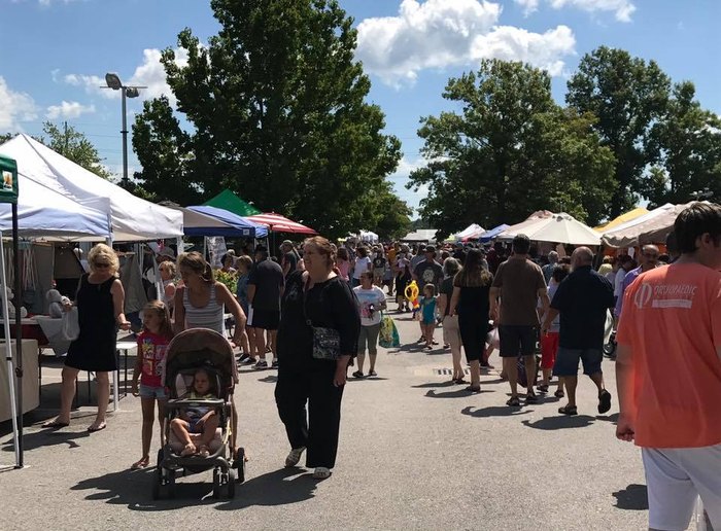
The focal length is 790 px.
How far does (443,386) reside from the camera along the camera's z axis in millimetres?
10844

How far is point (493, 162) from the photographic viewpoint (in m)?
46.5

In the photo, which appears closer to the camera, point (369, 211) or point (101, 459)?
point (101, 459)

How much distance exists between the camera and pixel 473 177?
4672 cm

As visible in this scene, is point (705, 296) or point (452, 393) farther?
point (452, 393)

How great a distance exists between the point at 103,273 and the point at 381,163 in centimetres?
3262

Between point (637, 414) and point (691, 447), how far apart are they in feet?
0.91

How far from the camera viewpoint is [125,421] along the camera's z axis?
8.41m

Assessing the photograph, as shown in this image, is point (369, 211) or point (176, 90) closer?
point (176, 90)

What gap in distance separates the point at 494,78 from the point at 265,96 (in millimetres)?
21114

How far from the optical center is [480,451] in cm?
702

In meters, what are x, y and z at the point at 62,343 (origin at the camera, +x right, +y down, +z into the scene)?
(-3.39, 0.88, 9.00)

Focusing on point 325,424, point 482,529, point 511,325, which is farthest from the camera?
point 511,325

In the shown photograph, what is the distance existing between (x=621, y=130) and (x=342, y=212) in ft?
141

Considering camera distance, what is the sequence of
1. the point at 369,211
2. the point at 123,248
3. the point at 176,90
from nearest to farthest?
the point at 123,248 < the point at 176,90 < the point at 369,211

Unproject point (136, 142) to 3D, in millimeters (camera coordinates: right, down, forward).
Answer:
(-9254, -5084, 32719)

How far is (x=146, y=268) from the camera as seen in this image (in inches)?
690

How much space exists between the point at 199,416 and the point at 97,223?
3416mm

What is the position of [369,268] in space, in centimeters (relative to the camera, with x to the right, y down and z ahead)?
(23, 7, 2039)

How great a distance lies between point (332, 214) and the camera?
110ft

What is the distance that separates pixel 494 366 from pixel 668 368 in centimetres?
987

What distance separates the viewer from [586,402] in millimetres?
9445

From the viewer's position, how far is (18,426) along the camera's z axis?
678 centimetres
